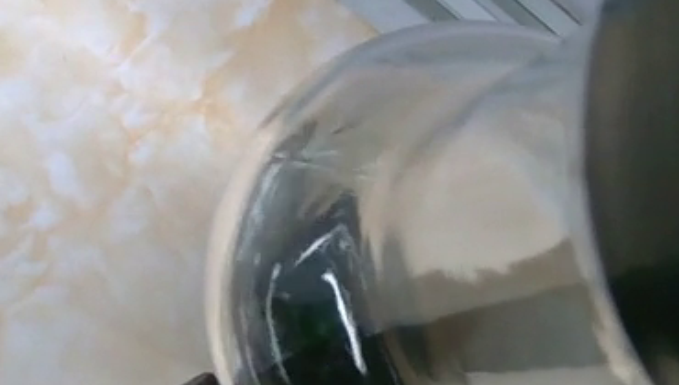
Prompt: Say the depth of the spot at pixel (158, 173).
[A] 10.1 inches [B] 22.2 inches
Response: [A]

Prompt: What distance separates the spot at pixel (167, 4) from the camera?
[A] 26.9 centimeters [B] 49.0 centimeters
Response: [A]

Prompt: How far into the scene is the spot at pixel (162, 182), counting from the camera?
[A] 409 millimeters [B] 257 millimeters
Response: [B]

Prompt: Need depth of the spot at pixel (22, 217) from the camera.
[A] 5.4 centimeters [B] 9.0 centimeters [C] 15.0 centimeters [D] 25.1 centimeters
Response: [D]

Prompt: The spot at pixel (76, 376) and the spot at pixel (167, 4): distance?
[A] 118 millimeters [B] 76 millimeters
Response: [A]

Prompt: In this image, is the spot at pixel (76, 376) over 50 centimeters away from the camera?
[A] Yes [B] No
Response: [B]

